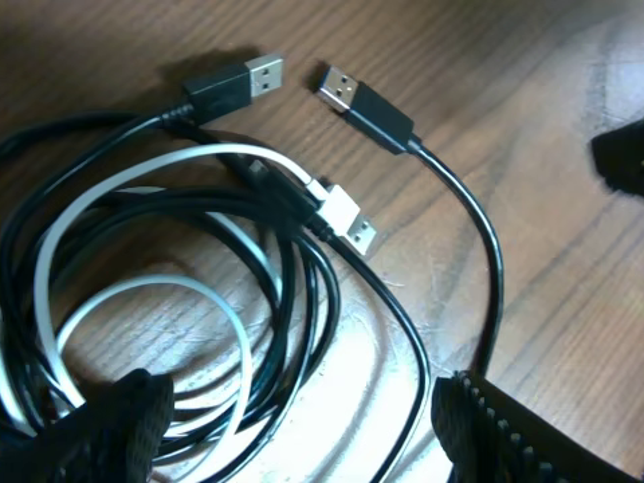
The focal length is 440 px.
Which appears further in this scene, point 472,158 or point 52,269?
point 472,158

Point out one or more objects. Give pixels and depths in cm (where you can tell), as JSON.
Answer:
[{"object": "cables", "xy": [189, 282]}, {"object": "white plug", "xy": [334, 213], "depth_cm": 15.7}]

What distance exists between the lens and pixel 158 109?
0.442 ft

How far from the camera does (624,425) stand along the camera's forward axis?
0.778 feet

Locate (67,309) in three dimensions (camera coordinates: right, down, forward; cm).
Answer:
(-8.0, 2.1, 13.4)

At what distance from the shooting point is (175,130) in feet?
0.455

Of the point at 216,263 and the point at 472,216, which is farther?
the point at 472,216

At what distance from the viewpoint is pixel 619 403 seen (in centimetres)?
23.4

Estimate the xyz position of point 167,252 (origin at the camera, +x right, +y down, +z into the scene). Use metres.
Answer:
(-0.052, 0.004, 0.144)

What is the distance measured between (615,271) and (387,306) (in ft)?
0.433

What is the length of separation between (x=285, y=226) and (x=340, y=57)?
0.221 feet

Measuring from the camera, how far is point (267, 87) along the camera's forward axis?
0.488 feet

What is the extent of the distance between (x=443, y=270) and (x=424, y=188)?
0.036 metres

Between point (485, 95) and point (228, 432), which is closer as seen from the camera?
point (228, 432)

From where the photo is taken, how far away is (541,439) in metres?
0.066

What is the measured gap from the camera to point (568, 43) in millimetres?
202

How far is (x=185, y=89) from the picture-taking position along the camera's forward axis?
13.1 cm
